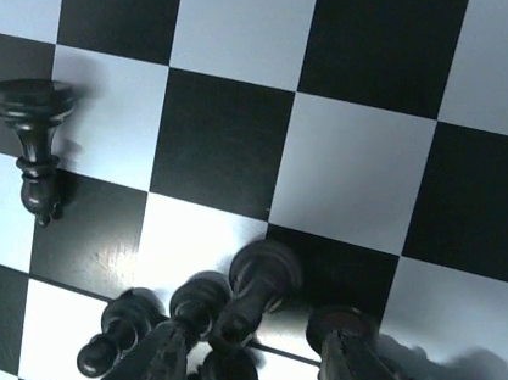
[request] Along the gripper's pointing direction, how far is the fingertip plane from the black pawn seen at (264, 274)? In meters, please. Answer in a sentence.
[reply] In the gripper's forward direction, the gap from the tips to the black pawn seen at (264, 274) measures 0.010 m.
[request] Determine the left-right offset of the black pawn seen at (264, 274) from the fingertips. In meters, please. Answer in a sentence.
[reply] To be in line with the black pawn seen at (264, 274), the fingertips should slide 0.001 m to the right.
